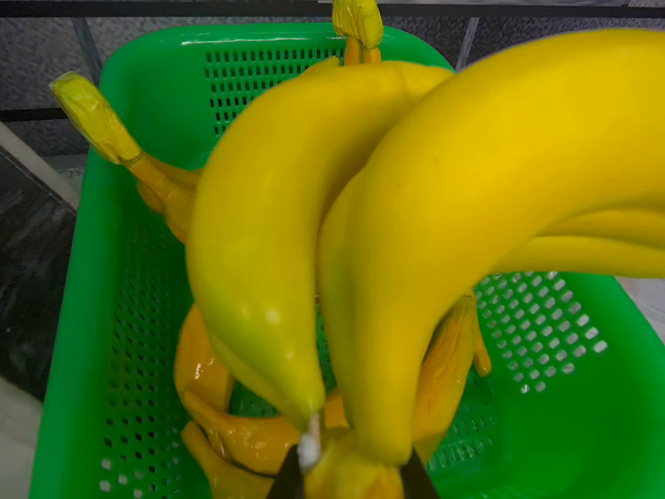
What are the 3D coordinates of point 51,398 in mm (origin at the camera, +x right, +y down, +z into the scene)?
(-103, 51, 150)

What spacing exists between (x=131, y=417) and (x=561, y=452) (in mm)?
214

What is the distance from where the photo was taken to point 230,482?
0.639 ft

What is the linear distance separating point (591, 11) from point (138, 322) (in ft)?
1.67

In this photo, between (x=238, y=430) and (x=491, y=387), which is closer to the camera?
(x=238, y=430)

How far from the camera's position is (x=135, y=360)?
7.67 inches

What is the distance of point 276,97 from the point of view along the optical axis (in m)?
0.09

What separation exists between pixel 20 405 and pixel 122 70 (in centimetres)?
22.1

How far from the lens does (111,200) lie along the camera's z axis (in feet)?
0.68

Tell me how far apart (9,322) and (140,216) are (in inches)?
3.08

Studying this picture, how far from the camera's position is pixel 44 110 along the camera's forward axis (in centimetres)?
35.6

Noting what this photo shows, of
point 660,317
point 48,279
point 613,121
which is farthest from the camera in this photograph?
point 660,317

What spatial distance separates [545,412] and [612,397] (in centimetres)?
4.5

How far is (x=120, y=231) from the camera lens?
206mm

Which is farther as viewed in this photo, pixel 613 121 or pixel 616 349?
pixel 616 349

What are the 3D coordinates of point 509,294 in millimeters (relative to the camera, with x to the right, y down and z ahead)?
(116, 27, 256)

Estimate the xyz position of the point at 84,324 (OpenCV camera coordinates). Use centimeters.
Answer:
(-10.2, 2.9, 16.8)

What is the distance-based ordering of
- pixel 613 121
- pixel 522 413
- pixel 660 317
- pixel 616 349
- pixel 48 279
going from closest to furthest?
pixel 613 121 → pixel 616 349 → pixel 48 279 → pixel 522 413 → pixel 660 317

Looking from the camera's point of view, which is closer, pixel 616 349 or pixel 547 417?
pixel 616 349

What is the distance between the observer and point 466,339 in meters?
0.23

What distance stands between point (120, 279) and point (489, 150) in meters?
0.19

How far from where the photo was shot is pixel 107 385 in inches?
6.59

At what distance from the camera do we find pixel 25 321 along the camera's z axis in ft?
0.68
